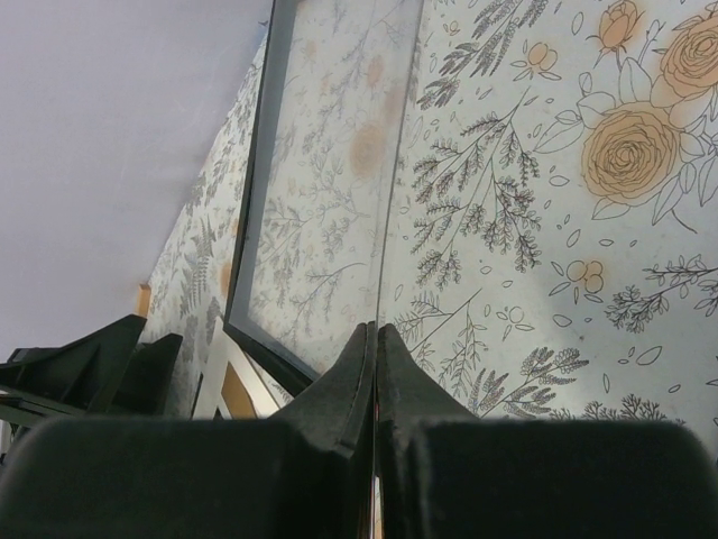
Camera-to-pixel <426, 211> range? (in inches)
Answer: The depth is 11.2 in.
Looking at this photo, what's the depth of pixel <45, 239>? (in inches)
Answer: About 26.3 in from the camera.
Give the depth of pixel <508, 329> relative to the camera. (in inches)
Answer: Roughly 9.1 in.
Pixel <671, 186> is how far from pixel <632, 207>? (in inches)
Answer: approx 0.6 in
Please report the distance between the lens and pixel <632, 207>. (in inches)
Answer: Somewhere near 7.4 in.
